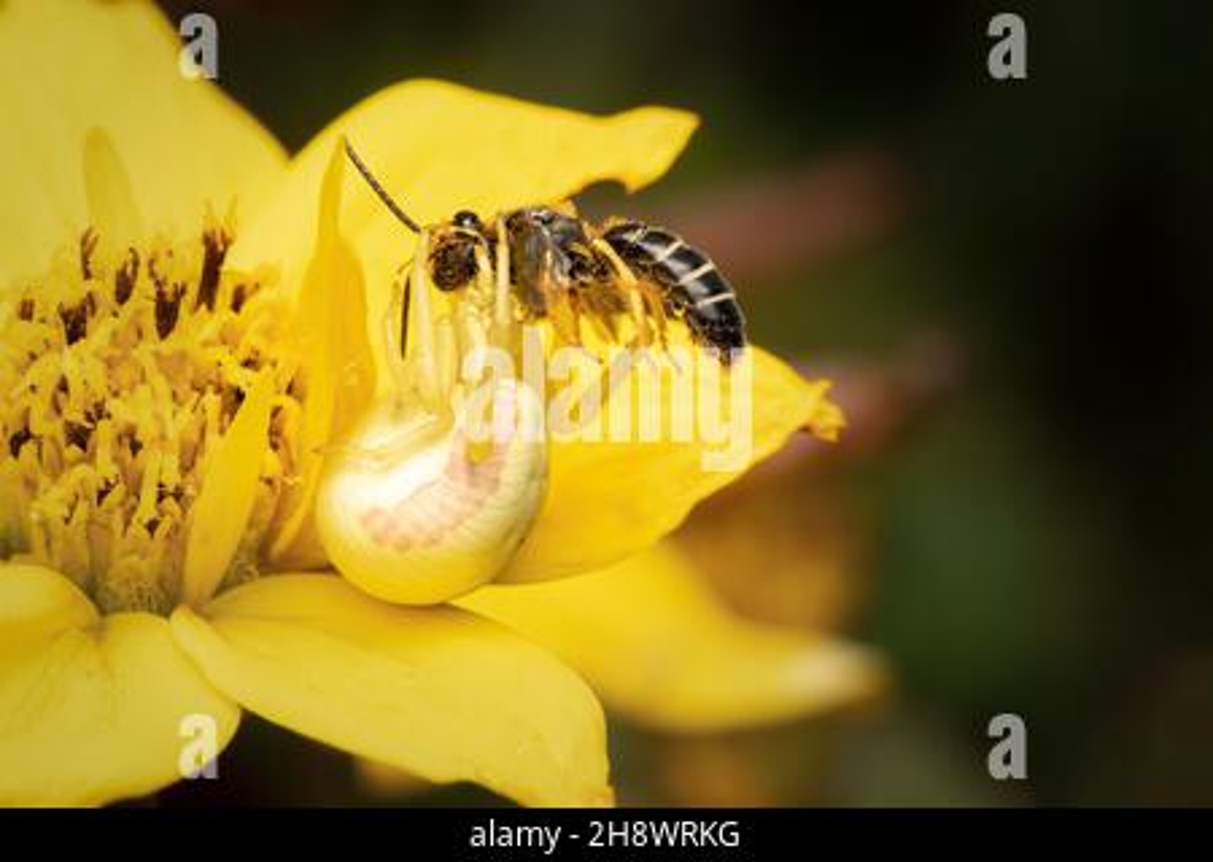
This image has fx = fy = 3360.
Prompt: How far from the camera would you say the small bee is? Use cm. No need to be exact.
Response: 8cm

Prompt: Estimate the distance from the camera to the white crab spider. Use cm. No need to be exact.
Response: 8cm

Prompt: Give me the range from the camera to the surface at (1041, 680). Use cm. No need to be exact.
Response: 10cm

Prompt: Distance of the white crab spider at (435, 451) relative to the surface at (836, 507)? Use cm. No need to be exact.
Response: 3cm

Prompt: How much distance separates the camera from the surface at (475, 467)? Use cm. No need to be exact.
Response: 8cm

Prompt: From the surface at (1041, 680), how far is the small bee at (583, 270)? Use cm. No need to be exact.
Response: 3cm

